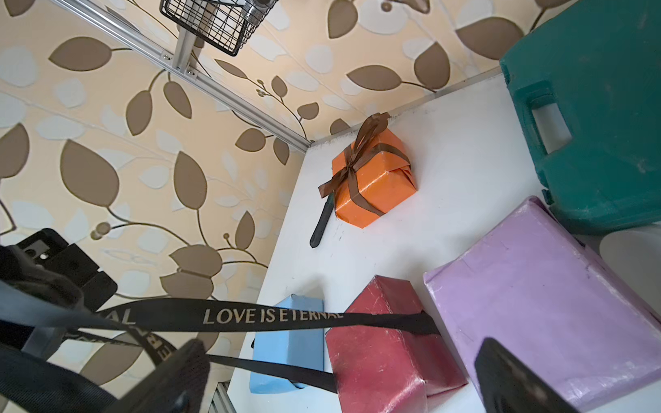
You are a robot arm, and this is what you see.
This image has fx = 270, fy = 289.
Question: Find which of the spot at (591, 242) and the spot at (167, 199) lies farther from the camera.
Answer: The spot at (167, 199).

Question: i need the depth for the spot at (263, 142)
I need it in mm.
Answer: About 907mm.

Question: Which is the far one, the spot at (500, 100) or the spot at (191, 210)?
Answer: The spot at (191, 210).

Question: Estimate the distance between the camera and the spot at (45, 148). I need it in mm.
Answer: About 627mm.

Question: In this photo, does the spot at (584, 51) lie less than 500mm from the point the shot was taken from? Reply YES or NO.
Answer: YES.

